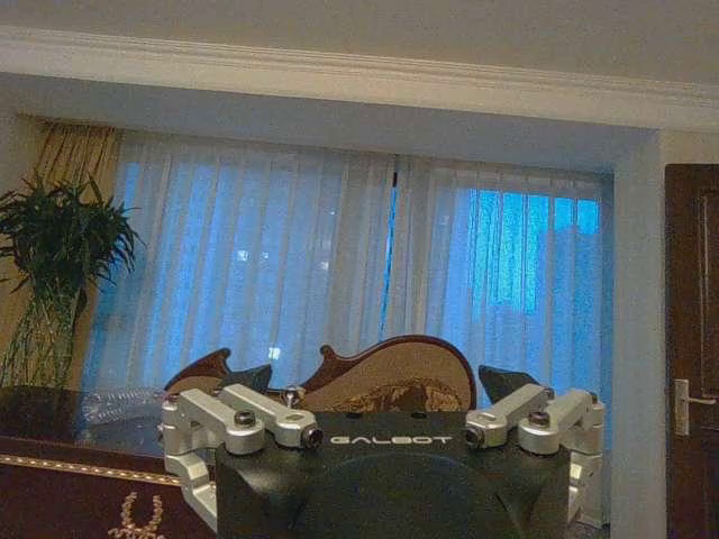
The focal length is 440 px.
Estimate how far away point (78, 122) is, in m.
3.125
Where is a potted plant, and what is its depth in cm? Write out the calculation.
Pixel: (65, 236)
Edge pixels: (68, 182), (68, 374)
Span in the image = 374 − 182 = 192 px
True span ≈ 105.3 cm
Distance from the camera = focal length × true span ÷ span in the image = 440 × 105.3 ÷ 192 = 241.3 cm
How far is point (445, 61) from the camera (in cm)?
226.0
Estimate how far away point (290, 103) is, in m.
2.422
